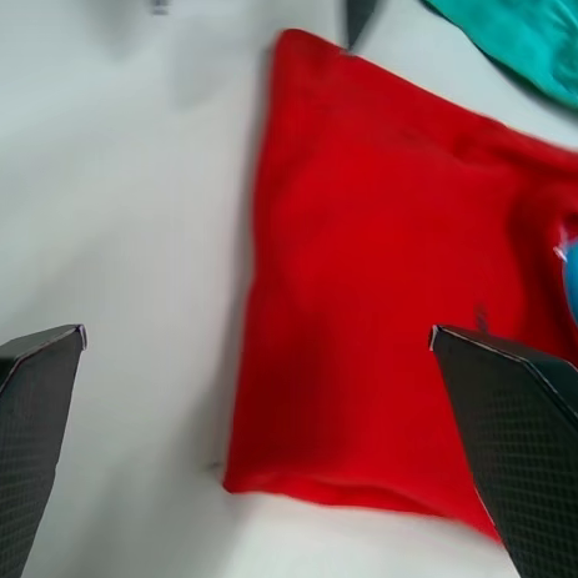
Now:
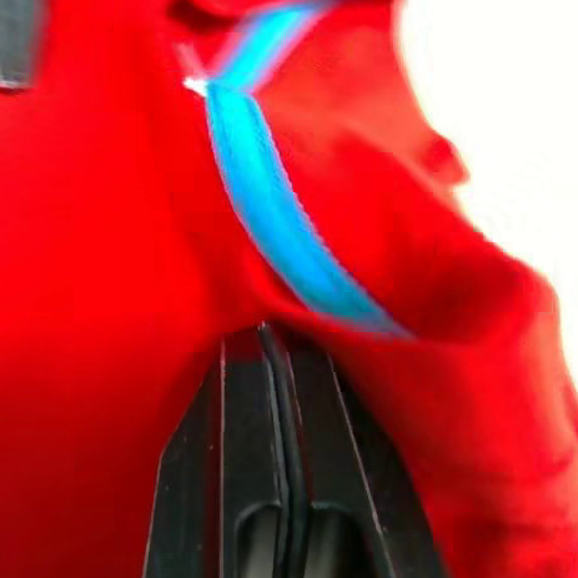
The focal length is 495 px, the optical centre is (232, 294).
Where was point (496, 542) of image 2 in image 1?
out of view
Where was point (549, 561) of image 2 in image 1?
out of view
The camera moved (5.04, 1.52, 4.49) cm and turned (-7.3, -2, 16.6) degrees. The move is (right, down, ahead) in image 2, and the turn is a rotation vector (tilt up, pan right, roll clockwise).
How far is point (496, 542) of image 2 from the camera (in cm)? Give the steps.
In image 1: out of view, so can't triangulate
Depth by eye: about 6.7 cm
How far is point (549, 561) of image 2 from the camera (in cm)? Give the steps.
In image 1: out of view, so can't triangulate
Depth by eye: about 6.8 cm
